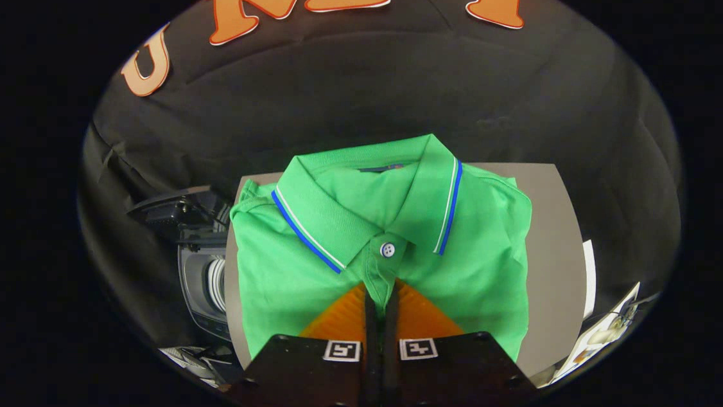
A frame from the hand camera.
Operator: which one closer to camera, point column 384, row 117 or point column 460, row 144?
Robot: point column 384, row 117
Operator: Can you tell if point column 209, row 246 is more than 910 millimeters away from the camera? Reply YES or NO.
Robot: NO
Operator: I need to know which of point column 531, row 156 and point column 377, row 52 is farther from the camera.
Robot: point column 531, row 156
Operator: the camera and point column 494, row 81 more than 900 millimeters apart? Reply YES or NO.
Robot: NO
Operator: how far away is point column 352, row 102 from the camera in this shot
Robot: 498 millimeters
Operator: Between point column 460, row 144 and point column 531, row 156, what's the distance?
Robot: 429 millimeters
